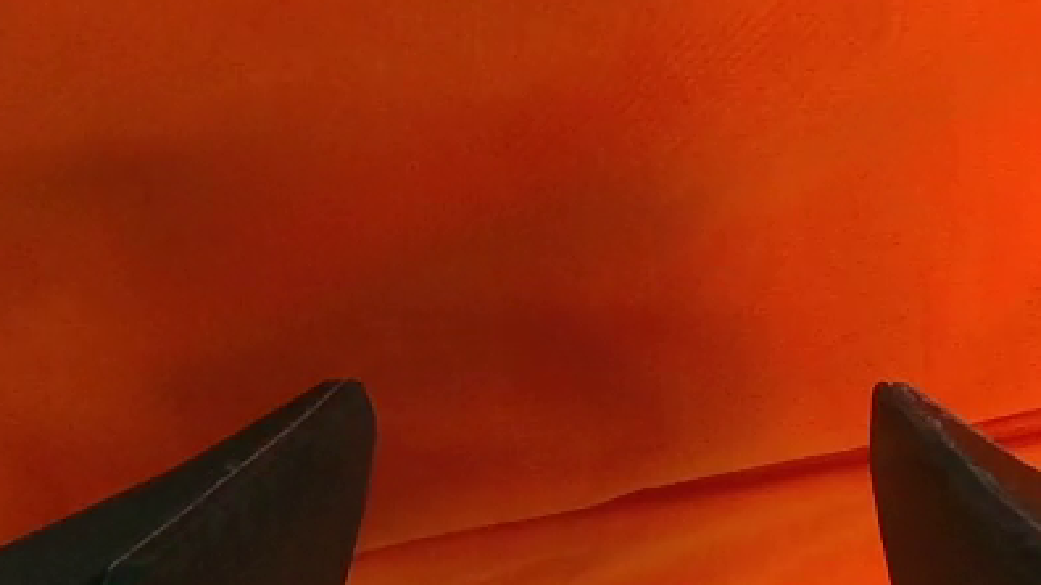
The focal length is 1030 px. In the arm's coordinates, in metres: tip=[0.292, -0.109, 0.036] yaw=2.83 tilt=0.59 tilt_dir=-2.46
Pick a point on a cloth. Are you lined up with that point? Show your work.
Cloth: at (618, 183)
Spot straight below the gripper: (575, 338)
Error right in the image ≈ 0.008 m
Error up in the image ≈ 0.026 m
Image right, in the arm's axes = (cos(yaw), sin(yaw)) = (cos(2.83), sin(2.83)) = (-0.952, 0.307)
Image up, in the arm's axes = (-sin(yaw), cos(yaw)) = (-0.307, -0.952)
Move = error right * image right + error up * image up = 0.008 * (-0.952, 0.307) + 0.026 * (-0.307, -0.952) = (-0.016, -0.022) m
Target = tip + move = (0.292, -0.109) + (-0.016, -0.022) = (0.276, -0.131) m
Length of the move = sqrt((-0.016)^2 + (-0.022)^2) = 0.027 m
Lined up (within 0.02 m)? 0.027 >= 0.02, so no
